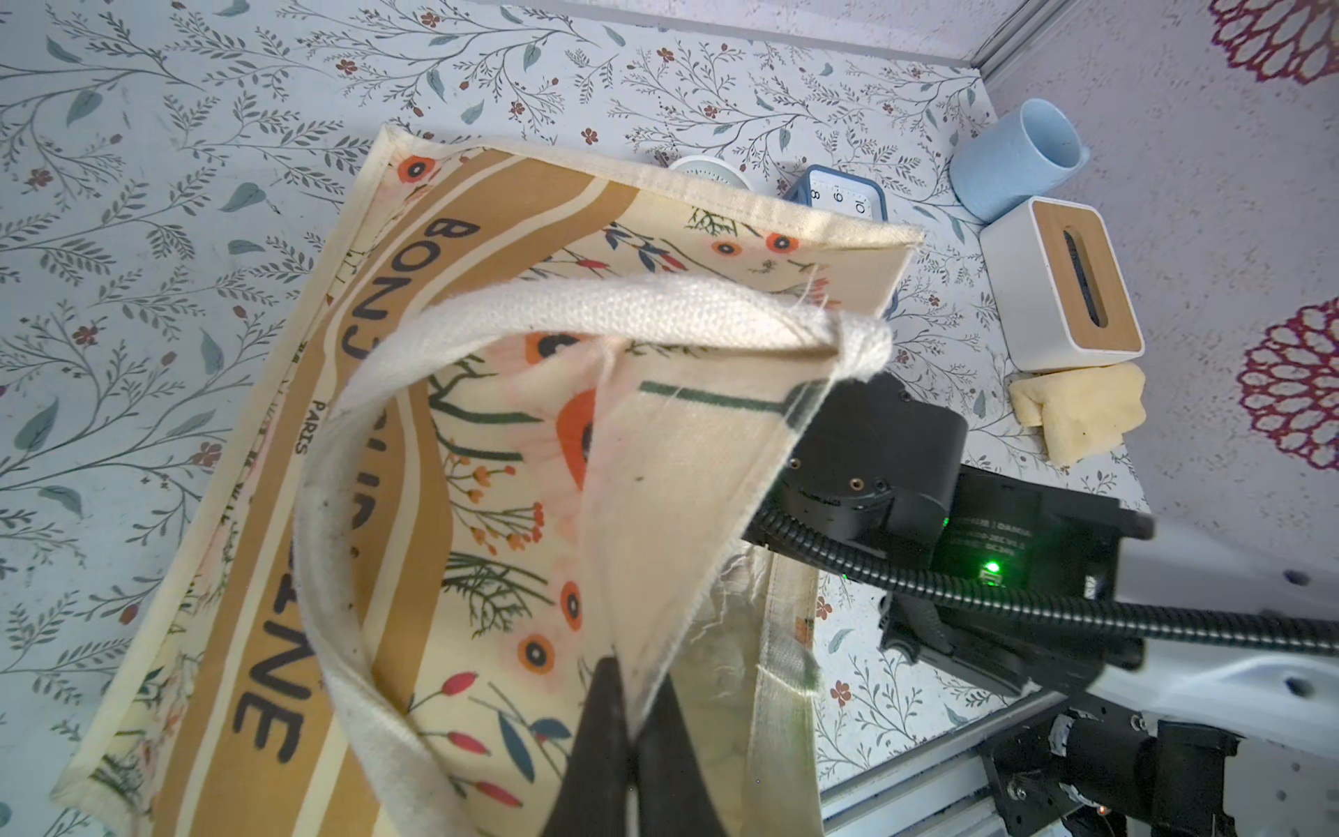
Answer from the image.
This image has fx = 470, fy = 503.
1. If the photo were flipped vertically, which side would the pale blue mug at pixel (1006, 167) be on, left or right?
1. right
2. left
1. right
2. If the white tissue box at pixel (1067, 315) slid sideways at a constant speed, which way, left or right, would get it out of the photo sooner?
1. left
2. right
2. right
